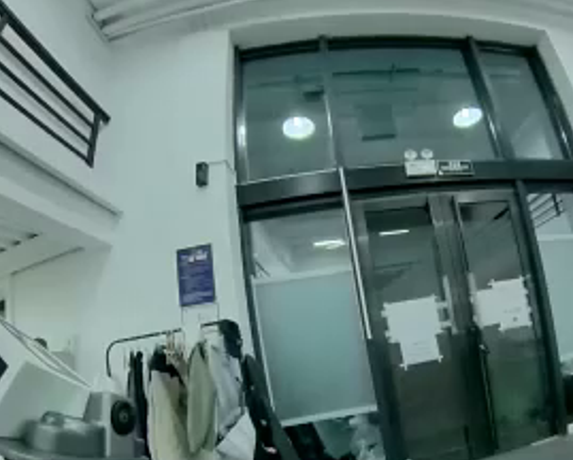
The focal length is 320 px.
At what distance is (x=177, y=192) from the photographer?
286.2 cm

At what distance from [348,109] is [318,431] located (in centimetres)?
313.5

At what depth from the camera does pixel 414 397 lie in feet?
7.328

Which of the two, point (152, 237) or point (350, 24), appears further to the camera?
point (350, 24)

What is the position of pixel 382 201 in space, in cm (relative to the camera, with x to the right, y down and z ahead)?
(83.1, -27.8, 283.1)

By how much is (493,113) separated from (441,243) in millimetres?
1679

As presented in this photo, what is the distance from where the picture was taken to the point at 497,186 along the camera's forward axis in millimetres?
2708

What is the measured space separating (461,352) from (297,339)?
141.8 centimetres

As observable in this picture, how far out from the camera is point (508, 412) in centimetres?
199.3

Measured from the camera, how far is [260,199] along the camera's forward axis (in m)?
2.958

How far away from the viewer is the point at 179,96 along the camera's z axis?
325.8 cm

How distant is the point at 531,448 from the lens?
1768 mm

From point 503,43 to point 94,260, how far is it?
197.76 inches

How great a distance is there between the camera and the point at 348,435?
7.946ft

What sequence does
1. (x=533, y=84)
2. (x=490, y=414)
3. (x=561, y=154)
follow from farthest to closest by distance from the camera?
(x=533, y=84), (x=561, y=154), (x=490, y=414)

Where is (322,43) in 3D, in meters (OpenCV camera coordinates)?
(0.303, -2.113, 3.624)

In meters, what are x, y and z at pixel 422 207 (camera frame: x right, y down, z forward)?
(1.195, -0.243, 2.760)

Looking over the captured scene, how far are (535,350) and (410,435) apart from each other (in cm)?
140.8

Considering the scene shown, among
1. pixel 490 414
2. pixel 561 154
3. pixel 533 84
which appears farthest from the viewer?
pixel 533 84

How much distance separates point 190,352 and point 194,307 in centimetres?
48.8

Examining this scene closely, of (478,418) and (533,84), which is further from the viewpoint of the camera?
(533,84)

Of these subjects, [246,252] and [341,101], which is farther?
[341,101]

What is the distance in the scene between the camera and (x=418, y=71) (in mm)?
3408
